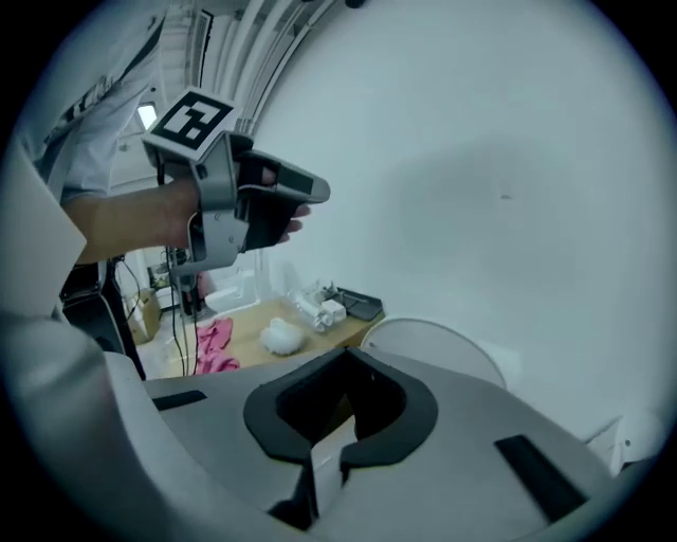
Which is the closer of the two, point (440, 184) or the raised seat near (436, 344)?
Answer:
the raised seat near (436, 344)
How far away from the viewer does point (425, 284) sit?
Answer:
~45.6 centimeters
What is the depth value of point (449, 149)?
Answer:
~31.4 centimeters
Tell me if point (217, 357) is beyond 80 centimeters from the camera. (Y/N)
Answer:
N
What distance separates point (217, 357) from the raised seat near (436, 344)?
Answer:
~59.6 centimeters
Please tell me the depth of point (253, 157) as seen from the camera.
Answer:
~11.7 centimeters
